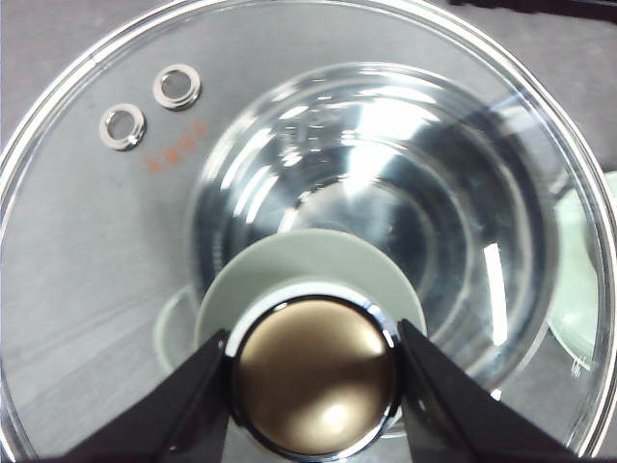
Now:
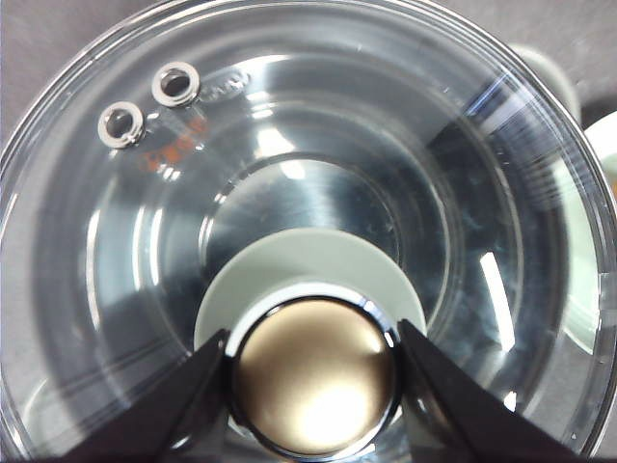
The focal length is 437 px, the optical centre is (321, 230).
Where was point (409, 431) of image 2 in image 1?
on the gripper
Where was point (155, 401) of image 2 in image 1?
on the gripper
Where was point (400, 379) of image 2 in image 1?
on the gripper
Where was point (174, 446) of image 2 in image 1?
on the gripper
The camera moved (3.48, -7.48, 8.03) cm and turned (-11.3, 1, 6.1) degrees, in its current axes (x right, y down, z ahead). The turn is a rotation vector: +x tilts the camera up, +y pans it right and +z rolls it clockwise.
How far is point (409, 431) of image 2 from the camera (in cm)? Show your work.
In image 1: it moves with the camera, so can't triangulate
Estimated depth ≈ 10.9 cm
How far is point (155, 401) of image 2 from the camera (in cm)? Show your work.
In image 1: it moves with the camera, so can't triangulate
Estimated depth ≈ 8.4 cm
